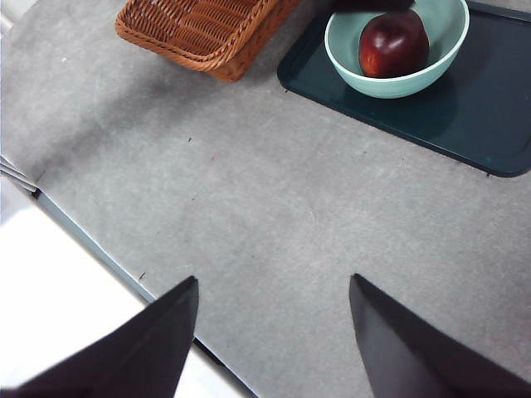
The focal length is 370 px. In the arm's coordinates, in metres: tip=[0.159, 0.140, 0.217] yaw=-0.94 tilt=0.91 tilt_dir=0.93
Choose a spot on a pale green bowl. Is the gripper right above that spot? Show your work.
Pale green bowl: at (445, 18)
Where the gripper would land: (360, 351)
Offset right in the picture ≈ 0.110 m
Offset up in the picture ≈ 0.270 m
Picture right, in the arm's axes = (cos(yaw), sin(yaw)) = (cos(-0.94), sin(-0.94)) = (0.590, -0.808)
Picture up, in the arm's axes = (-sin(yaw), cos(yaw)) = (0.808, 0.590)
Move = offset right * picture right + offset up * picture up = 0.110 * (0.590, -0.808) + 0.270 * (0.808, 0.590) = (0.283, 0.070) m
New position = tip + move = (0.159, 0.140) + (0.283, 0.070) = (0.442, 0.210) m
Length of the move = sqrt(0.283^2 + 0.070^2) = 0.292 m
Lined up (within 0.02 m)? 0.292 >= 0.02, so no
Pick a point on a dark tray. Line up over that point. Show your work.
Dark tray: at (470, 116)
Where the gripper would land: (360, 351)
Offset right in the picture ≈ 0.117 m
Offset up in the picture ≈ 0.189 m
Picture right, in the arm's axes = (cos(yaw), sin(yaw)) = (cos(-0.94), sin(-0.94)) = (0.590, -0.808)
Picture up, in the arm's axes = (-sin(yaw), cos(yaw)) = (0.808, 0.590)
Move = offset right * picture right + offset up * picture up = 0.117 * (0.590, -0.808) + 0.189 * (0.808, 0.590) = (0.222, 0.017) m
New position = tip + move = (0.159, 0.140) + (0.222, 0.017) = (0.381, 0.157) m
Length of the move = sqrt(0.222^2 + 0.017^2) = 0.223 m
Lined up before the move (within 0.02 m)? 0.223 >= 0.02, so no
